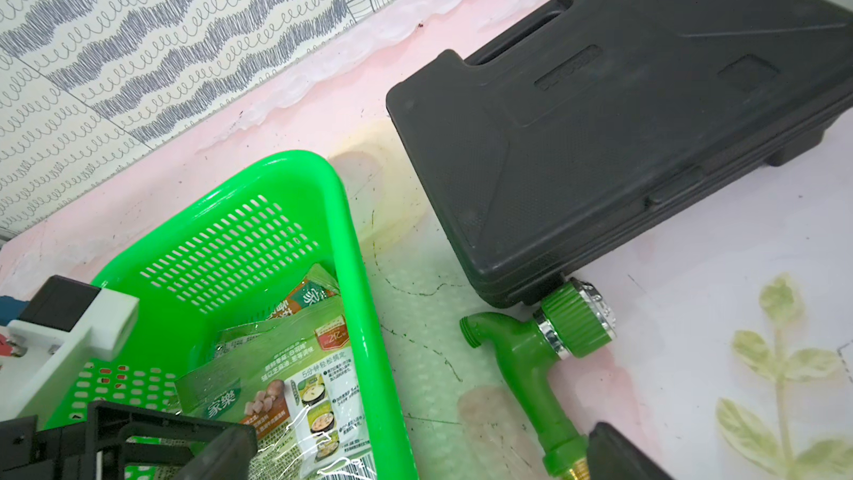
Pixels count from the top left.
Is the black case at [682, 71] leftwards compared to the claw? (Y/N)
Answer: N
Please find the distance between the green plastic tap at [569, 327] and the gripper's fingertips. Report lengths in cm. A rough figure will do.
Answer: 13 cm
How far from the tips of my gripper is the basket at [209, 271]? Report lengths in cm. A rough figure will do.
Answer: 28 cm
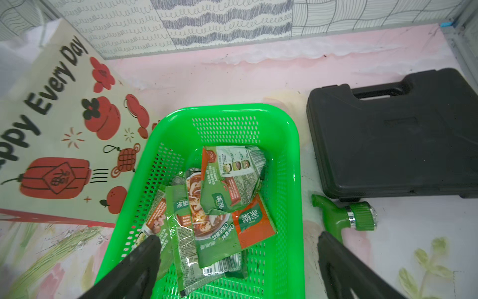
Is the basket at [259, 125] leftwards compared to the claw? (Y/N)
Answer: N
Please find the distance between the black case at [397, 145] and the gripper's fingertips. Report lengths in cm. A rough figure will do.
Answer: 28 cm
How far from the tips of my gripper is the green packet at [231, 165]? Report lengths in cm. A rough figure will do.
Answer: 22 cm
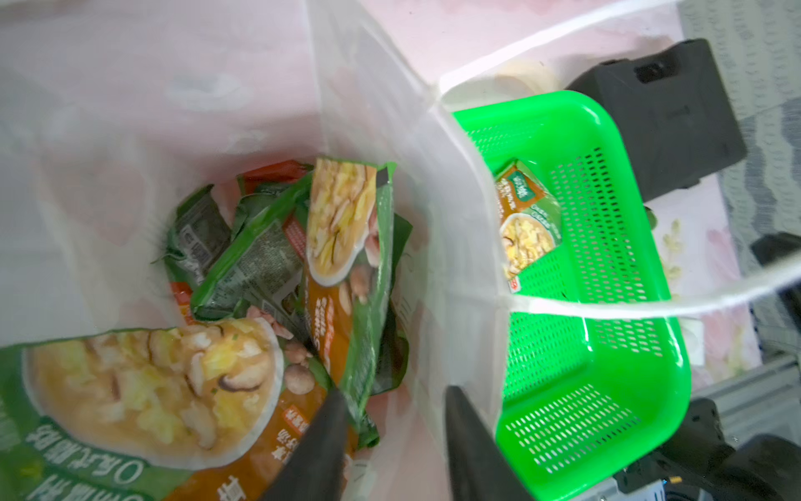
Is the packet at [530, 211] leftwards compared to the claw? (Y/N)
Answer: N
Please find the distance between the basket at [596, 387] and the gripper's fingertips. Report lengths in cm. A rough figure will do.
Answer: 41 cm
